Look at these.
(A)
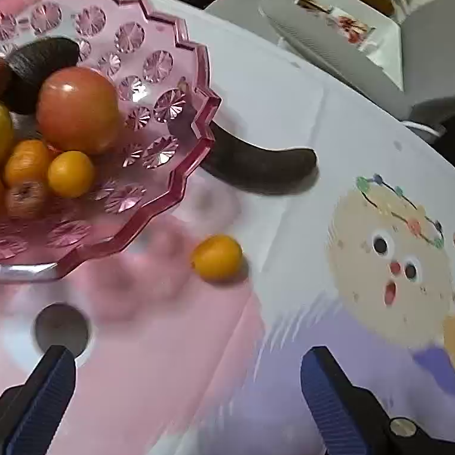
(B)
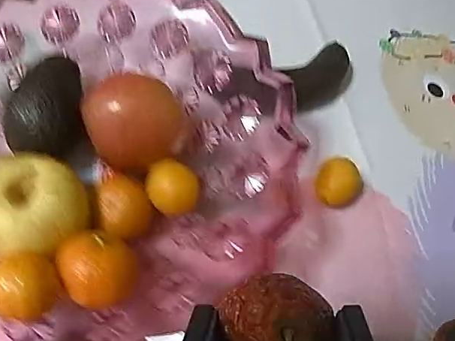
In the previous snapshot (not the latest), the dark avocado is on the left.
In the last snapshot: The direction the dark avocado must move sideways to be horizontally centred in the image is right.
